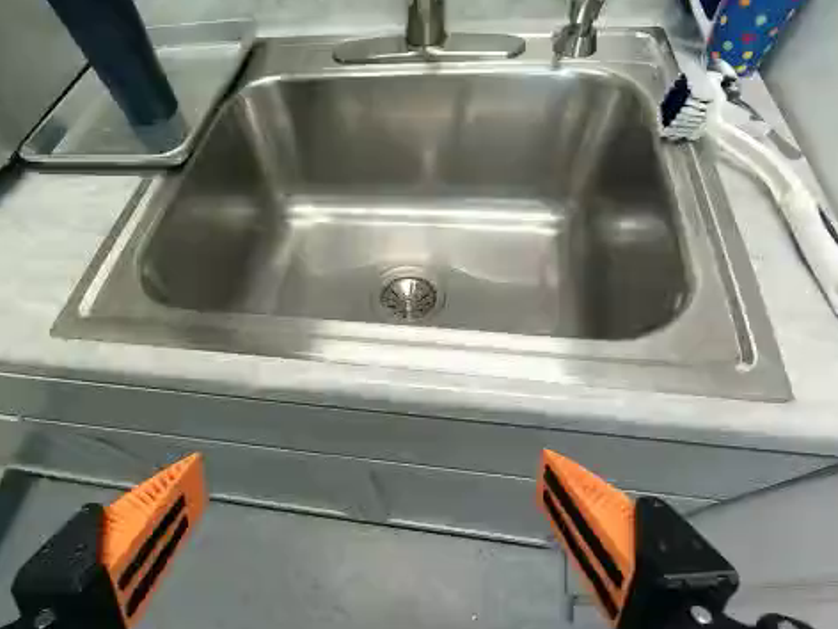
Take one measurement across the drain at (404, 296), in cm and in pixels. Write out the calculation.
Real span ≈ 8.1 cm
Endpoints: (384, 289), (433, 306)
Span in the image = sqrt((433 - 384)^2 + (306 - 289)^2) = 52 px
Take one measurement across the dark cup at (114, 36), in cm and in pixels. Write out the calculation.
Real span ≈ 7.4 cm
Endpoints: (84, 52), (143, 22)
Span in the image = sqrt((143 - 84)^2 + (52 - 22)^2) = 66 px
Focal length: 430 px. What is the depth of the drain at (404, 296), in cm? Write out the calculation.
Distance from the camera = focal length * real span / span in the image = 430 * 8.1 / 52 = 67.0 cm
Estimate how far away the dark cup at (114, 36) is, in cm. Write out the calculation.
Distance from the camera = focal length * real span / span in the image = 430 * 7.4 / 66 = 48.2 cm
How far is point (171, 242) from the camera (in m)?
0.49
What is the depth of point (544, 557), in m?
1.04
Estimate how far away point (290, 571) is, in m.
1.08
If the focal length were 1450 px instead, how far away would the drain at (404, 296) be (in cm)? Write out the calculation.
Distance from the camera = focal length * real span / span in the image = 1450 * 8.1 / 52 = 225.9 cm
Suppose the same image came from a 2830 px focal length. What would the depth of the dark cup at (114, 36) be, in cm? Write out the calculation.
Distance from the camera = focal length * real span / span in the image = 2830 * 7.4 / 66 = 317.3 cm
